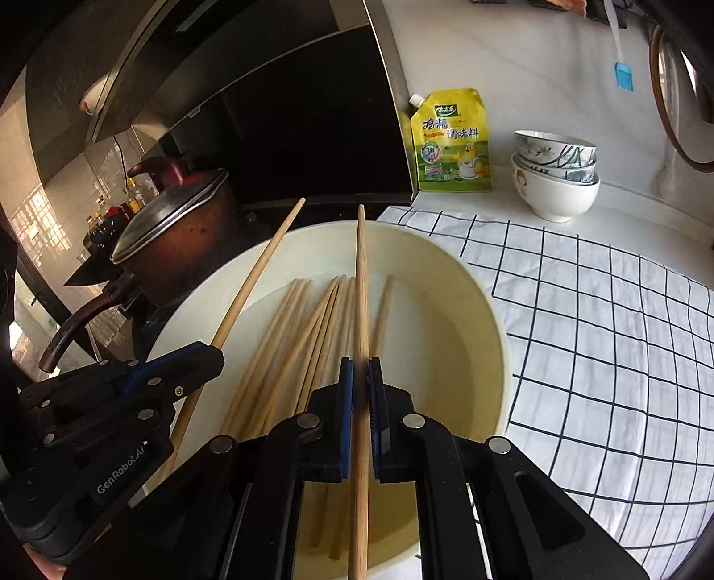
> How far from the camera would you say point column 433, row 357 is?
7.7 inches
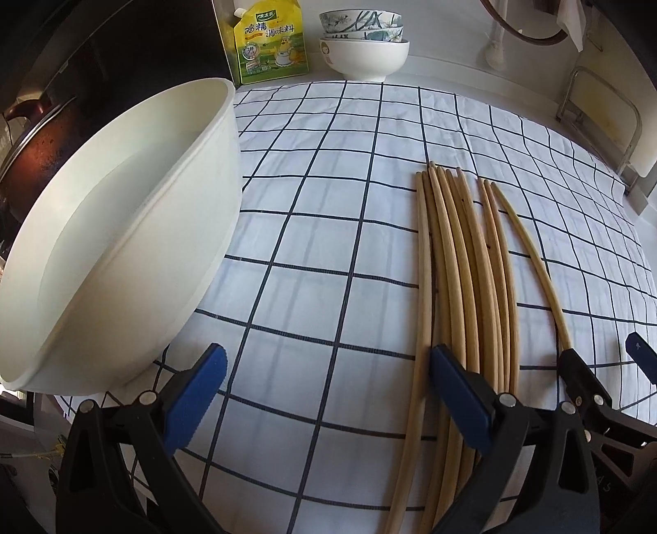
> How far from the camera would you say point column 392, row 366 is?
4.3 inches
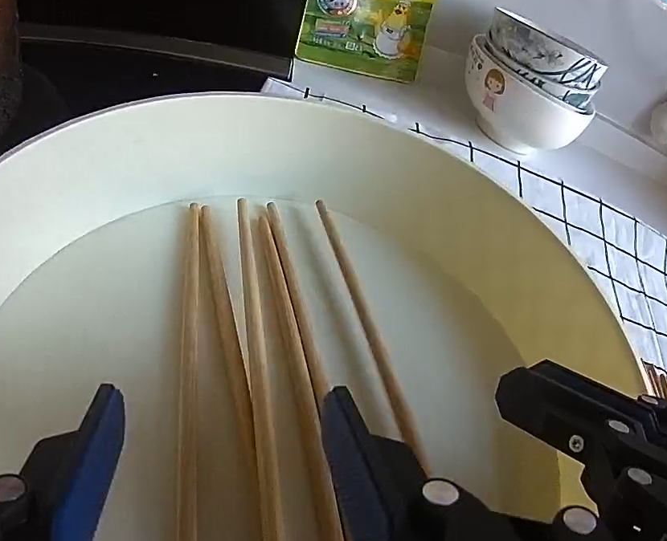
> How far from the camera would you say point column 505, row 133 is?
16.7 inches
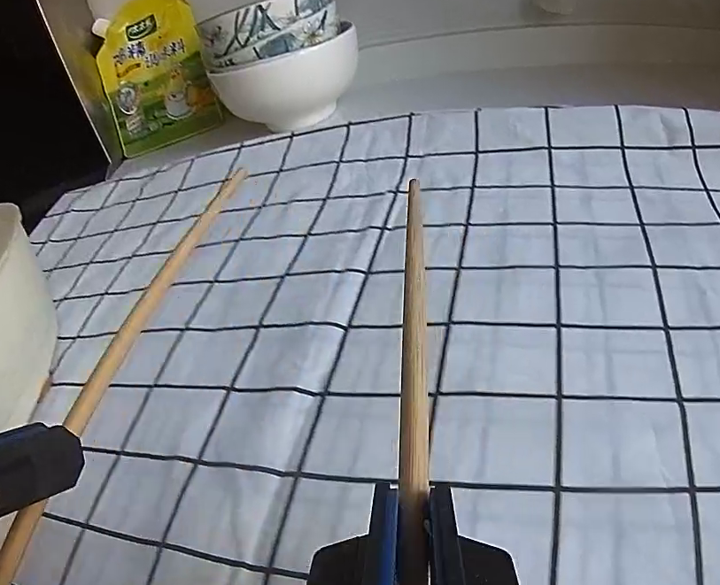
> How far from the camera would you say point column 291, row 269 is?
11.5 inches
